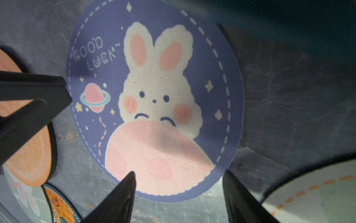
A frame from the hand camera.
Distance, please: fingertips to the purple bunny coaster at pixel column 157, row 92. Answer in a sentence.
Measured at the fingertips, my distance to the purple bunny coaster at pixel column 157, row 92 is 65 mm.
